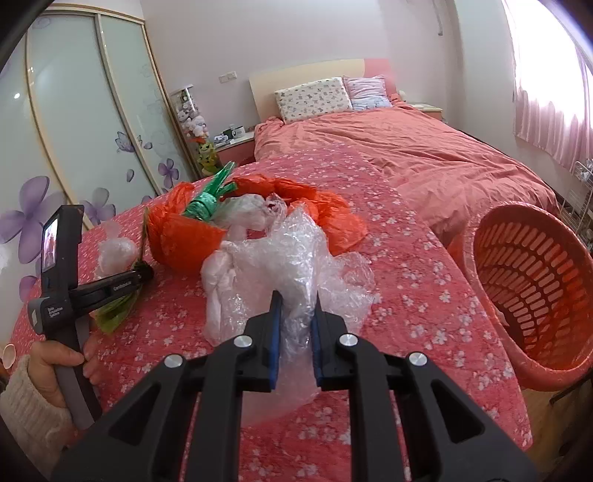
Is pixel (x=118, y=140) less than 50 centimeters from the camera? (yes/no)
no
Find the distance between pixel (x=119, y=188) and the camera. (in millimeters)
The depth is 1163 millimeters.
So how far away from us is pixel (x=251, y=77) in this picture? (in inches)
70.8 inches, roughly.
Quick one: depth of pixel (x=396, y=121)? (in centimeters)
Its depth is about 146.0 centimeters.
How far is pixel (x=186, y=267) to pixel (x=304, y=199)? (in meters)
Roughly 0.156 meters in a straight line.
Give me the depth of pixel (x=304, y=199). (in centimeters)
26.6 centimeters.
